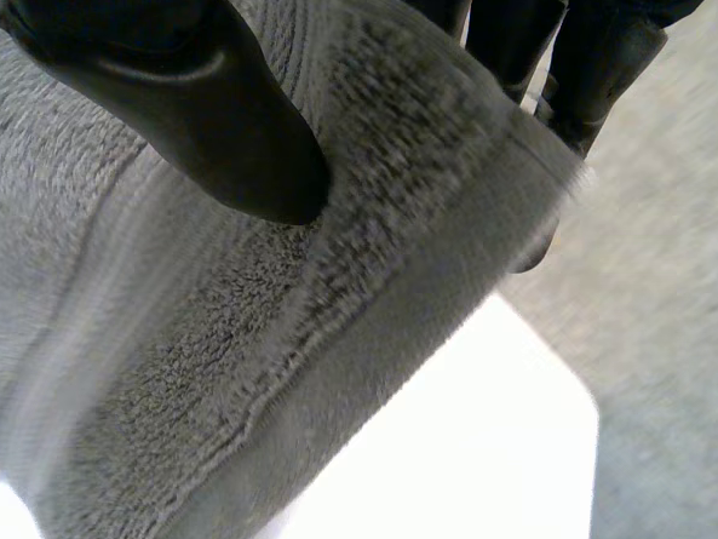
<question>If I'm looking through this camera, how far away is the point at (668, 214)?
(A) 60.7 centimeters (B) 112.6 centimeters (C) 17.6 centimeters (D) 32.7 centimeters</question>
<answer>(A)</answer>
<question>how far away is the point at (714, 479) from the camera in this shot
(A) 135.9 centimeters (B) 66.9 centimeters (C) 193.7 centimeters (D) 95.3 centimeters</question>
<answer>(B)</answer>
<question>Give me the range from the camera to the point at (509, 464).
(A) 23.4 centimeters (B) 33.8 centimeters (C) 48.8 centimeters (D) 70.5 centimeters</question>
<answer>(C)</answer>
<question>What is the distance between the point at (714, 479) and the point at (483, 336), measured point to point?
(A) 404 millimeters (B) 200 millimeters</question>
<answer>(A)</answer>
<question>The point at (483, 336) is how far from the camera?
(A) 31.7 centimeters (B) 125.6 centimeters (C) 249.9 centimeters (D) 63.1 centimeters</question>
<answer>(D)</answer>
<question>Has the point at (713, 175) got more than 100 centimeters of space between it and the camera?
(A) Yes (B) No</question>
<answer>(B)</answer>
